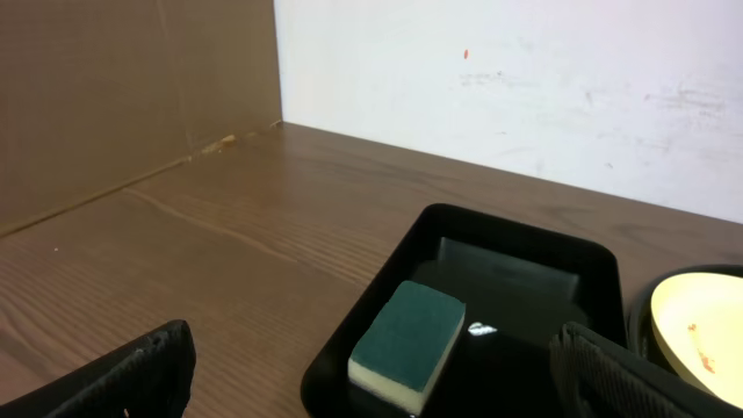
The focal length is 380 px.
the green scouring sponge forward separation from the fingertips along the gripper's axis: 12.5 centimetres
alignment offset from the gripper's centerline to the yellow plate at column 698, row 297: 29.9 centimetres to the right, then 15.2 centimetres down
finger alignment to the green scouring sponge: 2.1 centimetres to the right, then 13.2 centimetres down
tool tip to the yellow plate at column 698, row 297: 39.2 centimetres
